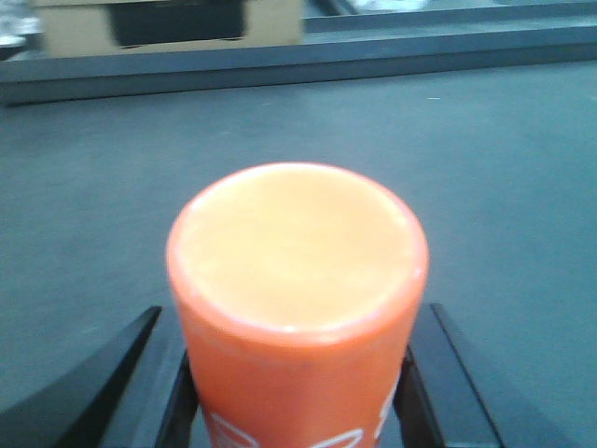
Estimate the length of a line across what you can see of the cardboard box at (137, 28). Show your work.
True size: about 46.0 cm
Edges: (44, 28), (301, 28)
Apparent size = 301 - 44 = 257 px
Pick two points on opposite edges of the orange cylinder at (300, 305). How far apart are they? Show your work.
True size: about 4.3 cm
Edges: (177, 305), (418, 305)
Apparent size = 418 - 177 = 241 px
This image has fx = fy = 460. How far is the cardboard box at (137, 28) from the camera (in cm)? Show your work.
Distance from the camera = focal length * true size / apparent size = 460 * 46.0 / 257 = 82.3 cm
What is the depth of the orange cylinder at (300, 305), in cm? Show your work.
Distance from the camera = focal length * true size / apparent size = 460 * 4.3 / 241 = 8.2 cm
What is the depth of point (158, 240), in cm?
56.5
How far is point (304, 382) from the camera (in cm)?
7.9
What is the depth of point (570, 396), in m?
0.41
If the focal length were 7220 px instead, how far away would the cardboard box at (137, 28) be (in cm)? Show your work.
Distance from the camera = focal length * true size / apparent size = 7220 * 46.0 / 257 = 1292.3 cm
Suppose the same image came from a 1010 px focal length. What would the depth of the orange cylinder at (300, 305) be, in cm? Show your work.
Distance from the camera = focal length * true size / apparent size = 1010 * 4.3 / 241 = 18.0 cm
